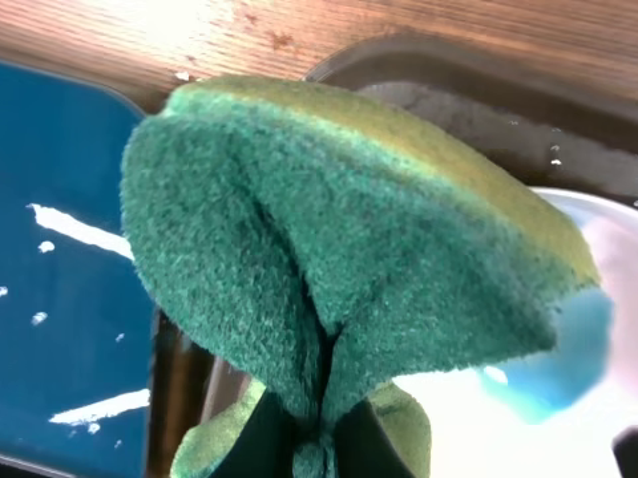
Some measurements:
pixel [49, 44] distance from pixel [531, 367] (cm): 24.1
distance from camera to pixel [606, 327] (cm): 17.8
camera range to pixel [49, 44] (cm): 16.6
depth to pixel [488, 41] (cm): 14.7
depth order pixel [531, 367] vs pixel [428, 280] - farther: pixel [531, 367]
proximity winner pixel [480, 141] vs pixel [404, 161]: pixel [404, 161]
